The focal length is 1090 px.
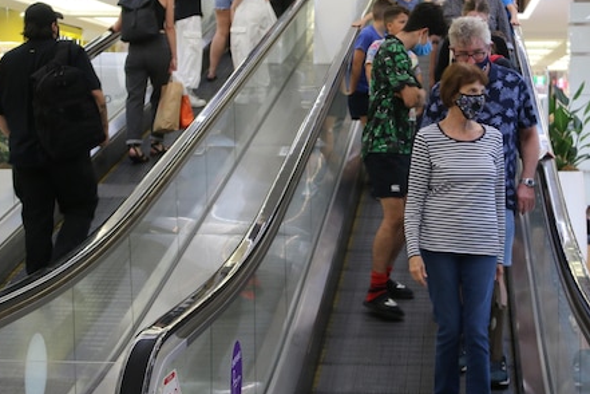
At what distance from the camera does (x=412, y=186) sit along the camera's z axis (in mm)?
4595

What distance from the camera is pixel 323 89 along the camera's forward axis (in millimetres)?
7549

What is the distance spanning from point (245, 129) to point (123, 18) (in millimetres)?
1413

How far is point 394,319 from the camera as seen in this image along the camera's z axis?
6.15 meters

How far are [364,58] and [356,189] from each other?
151 cm

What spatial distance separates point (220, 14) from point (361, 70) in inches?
139

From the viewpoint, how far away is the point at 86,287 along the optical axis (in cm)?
508

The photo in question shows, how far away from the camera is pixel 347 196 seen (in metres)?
7.96

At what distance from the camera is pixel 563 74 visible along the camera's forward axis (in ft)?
141

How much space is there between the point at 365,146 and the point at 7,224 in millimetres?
2815

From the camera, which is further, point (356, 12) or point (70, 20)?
point (70, 20)

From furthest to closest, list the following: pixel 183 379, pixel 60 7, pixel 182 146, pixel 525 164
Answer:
pixel 60 7, pixel 182 146, pixel 525 164, pixel 183 379

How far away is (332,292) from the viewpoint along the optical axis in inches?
257

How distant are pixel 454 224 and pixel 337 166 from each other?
11.4 feet

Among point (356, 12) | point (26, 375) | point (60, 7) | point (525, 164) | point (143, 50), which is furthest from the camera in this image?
point (60, 7)

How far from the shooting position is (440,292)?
4.58 metres

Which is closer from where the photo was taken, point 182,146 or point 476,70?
point 476,70

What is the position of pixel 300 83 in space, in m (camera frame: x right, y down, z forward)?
(0.05, -1.00, 9.62)

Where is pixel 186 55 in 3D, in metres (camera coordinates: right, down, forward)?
(-0.98, -1.27, 9.86)

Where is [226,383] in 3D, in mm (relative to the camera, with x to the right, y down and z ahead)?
(-254, 695, 4098)

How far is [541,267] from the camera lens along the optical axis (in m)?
5.34

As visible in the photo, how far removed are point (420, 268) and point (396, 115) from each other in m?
1.56

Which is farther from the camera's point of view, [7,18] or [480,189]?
[7,18]
